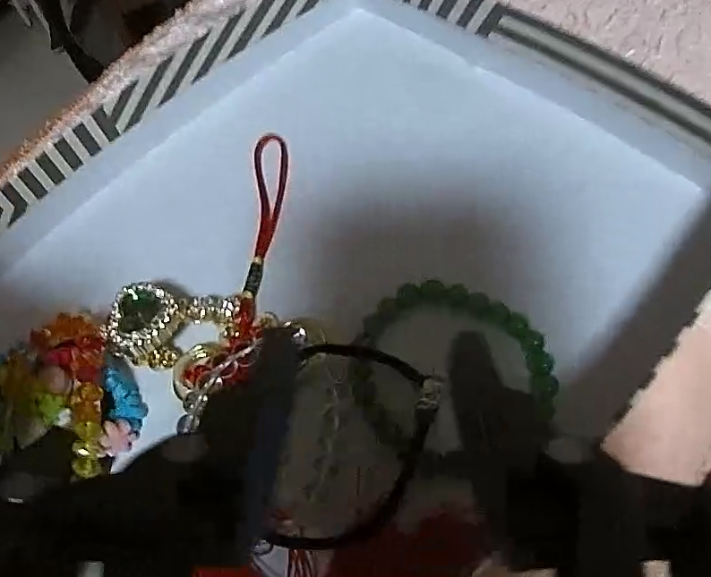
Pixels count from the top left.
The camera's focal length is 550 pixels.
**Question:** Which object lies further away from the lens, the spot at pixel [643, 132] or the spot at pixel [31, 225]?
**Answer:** spot at pixel [31, 225]

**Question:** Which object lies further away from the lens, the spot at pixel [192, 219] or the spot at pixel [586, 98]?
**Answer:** spot at pixel [192, 219]

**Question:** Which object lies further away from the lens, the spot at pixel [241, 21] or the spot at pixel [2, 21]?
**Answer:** spot at pixel [2, 21]

